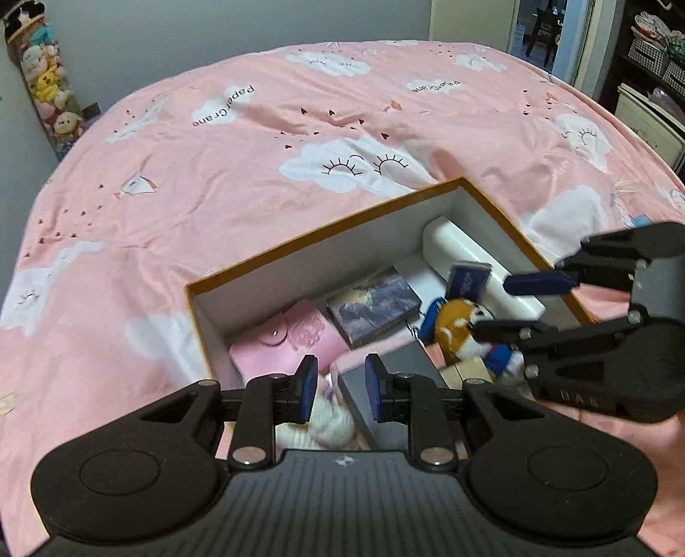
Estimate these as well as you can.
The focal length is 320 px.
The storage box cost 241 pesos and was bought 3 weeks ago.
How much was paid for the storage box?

241 pesos

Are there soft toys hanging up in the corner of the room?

Yes, there are

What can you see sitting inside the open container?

Pink pouch, small boxes, soft toys, dark grey rectangular item

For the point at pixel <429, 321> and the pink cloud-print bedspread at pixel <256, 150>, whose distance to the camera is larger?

pink cloud-print bedspread

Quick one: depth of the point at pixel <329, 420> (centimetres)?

23.4

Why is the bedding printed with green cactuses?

The bedding has no cactuses on it; it is printed with white clouds, some with closed eyes.

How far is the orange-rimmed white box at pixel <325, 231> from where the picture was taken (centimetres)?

27.9

